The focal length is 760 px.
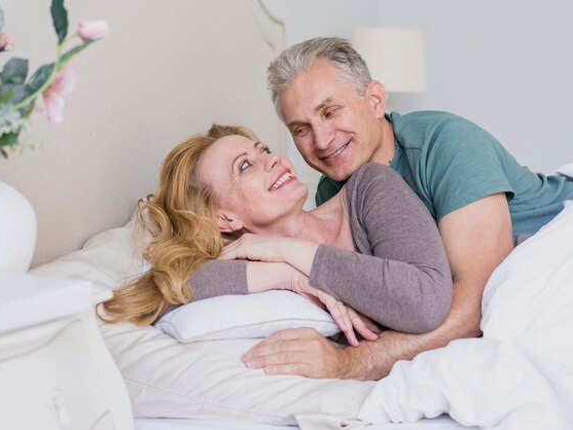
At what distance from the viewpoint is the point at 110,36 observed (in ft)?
6.59

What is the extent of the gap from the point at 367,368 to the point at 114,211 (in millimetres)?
889

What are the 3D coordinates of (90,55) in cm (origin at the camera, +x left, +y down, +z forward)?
(50, -40, 191)

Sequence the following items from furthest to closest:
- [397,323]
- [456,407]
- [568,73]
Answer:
[568,73] > [397,323] > [456,407]

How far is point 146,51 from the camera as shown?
2185 mm

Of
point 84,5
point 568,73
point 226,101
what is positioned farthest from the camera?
point 568,73

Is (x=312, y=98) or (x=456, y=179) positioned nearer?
(x=456, y=179)

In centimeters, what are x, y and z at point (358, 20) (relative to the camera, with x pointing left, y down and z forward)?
(-41, -111, 431)

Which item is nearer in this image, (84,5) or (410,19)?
(84,5)

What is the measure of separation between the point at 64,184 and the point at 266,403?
80 centimetres

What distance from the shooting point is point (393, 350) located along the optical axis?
152cm

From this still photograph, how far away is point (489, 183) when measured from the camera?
1654 millimetres

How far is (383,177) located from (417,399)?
1.93ft

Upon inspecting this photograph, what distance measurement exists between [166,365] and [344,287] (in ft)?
1.25

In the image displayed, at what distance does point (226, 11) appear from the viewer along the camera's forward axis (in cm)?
270

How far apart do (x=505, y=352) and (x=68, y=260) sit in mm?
907

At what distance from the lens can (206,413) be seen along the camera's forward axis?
1318 millimetres

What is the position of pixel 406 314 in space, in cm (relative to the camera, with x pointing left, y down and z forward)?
(-23, 19, 147)

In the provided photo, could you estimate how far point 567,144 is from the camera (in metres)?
4.33

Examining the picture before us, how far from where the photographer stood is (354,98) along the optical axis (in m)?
2.03

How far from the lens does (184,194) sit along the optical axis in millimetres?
1817

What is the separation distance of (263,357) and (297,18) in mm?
2316

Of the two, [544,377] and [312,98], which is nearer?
[544,377]
